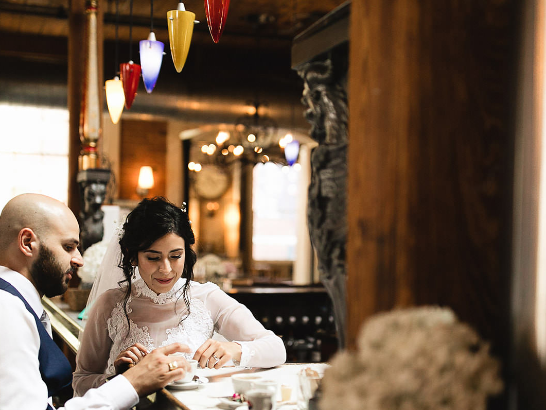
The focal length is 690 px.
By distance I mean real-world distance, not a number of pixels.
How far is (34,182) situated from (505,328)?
8.58 metres

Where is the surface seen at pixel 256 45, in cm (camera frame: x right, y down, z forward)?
(-21, -199, 874)

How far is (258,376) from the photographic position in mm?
2069

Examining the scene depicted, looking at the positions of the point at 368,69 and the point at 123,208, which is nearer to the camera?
the point at 368,69

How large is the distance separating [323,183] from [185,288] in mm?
1421

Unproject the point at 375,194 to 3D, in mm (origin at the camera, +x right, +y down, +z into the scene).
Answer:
(179, -18, 1212)

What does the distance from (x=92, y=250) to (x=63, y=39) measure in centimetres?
480

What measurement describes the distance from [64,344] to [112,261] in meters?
1.26

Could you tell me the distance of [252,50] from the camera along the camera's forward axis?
29.3 feet

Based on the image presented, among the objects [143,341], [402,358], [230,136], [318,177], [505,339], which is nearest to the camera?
[402,358]

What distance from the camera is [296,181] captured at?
14920 mm

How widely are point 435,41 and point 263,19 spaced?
21.9 feet

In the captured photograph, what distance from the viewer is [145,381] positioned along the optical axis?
6.11 feet

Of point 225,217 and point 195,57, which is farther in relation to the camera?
point 225,217

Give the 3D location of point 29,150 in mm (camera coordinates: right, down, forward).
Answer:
(-3106, -697, 8967)

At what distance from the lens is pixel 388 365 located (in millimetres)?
955

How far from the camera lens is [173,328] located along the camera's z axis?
2.68 meters

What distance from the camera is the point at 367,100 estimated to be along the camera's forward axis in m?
1.23

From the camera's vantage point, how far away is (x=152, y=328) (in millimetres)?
2663

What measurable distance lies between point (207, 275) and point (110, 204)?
1.10 meters

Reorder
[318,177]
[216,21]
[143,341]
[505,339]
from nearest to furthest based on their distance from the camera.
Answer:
[505,339] < [318,177] < [143,341] < [216,21]

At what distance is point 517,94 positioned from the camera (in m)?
1.16

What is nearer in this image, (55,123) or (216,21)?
(216,21)
